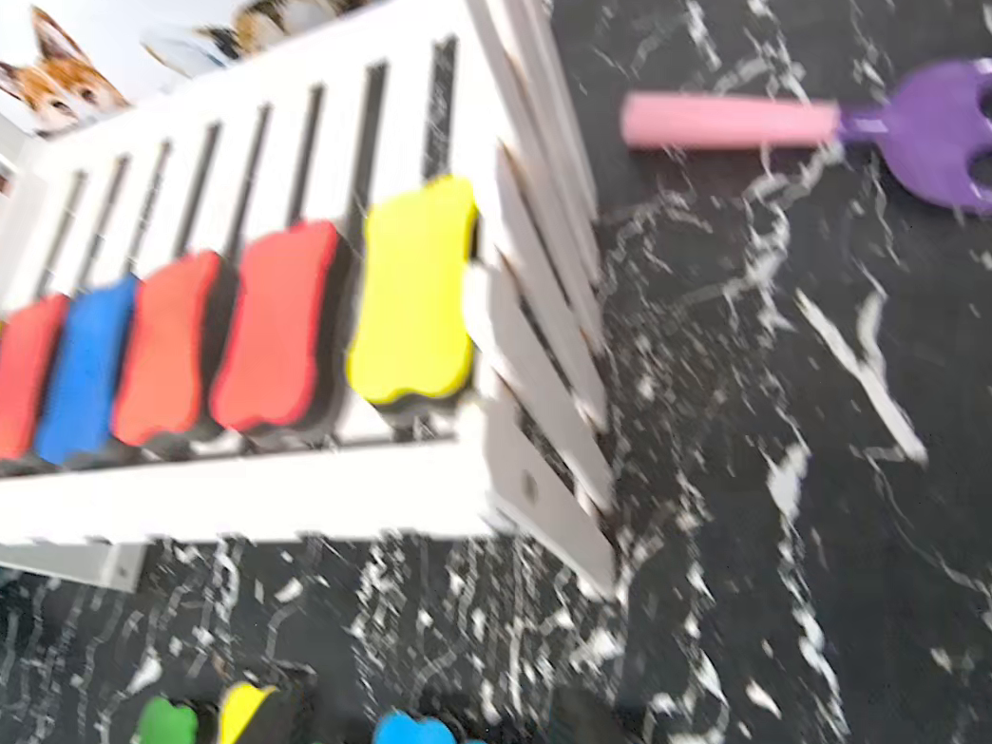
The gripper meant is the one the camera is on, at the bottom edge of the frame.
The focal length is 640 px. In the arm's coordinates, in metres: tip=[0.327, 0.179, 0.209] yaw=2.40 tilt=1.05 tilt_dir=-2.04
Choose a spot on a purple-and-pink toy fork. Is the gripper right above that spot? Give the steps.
Purple-and-pink toy fork: at (926, 134)
Spot straight below the gripper: (647, 742)
Offset right in the picture ≈ 0.159 m
Offset up in the picture ≈ 0.222 m
Picture right, in the arm's axes = (cos(yaw), sin(yaw)) = (cos(2.40), sin(2.40)) = (-0.737, 0.675)
Picture up, in the arm's axes = (-sin(yaw), cos(yaw)) = (-0.675, -0.737)
Move = offset right · picture right + offset up · picture up = 0.159 · (-0.737, 0.675) + 0.222 · (-0.675, -0.737) = (-0.267, -0.056) m
New position = tip + move = (0.327, 0.179) + (-0.267, -0.056) = (0.060, 0.123) m
Length of the move = √((-0.267)² + (-0.056)²) = 0.273 m
Lined up (within 0.02 m)? 0.273 ≥ 0.02, so no
